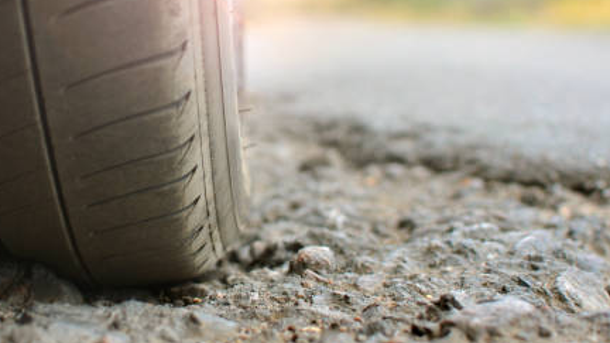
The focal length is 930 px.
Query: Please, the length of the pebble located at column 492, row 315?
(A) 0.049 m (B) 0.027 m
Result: B
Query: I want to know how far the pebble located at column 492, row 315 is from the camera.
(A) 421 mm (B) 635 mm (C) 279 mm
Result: C
